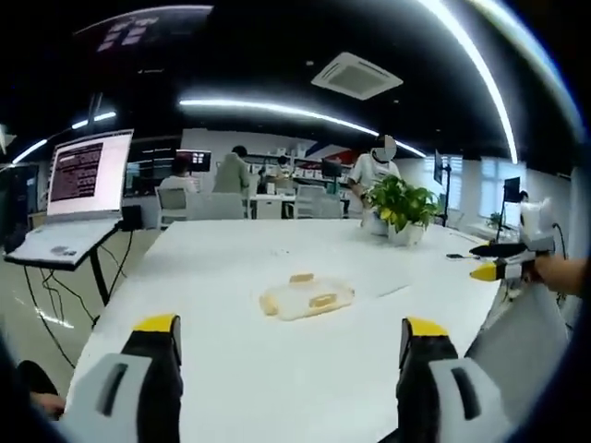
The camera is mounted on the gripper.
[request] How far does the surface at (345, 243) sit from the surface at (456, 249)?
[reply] The segment joining the surface at (456, 249) and the surface at (345, 243) has a length of 69 cm.
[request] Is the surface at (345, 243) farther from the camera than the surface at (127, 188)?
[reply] no
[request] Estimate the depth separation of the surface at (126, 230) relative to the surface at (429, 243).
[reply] Behind the surface at (429, 243), at a greater camera distance, sits the surface at (126, 230), by 236 cm.
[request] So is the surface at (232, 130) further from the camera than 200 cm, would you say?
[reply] yes
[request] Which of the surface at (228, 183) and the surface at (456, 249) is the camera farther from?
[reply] Out of the surface at (228, 183) and the surface at (456, 249), the one further from the camera is the surface at (228, 183).
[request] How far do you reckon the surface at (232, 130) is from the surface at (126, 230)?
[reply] The segment joining the surface at (232, 130) and the surface at (126, 230) has a length of 409 cm.
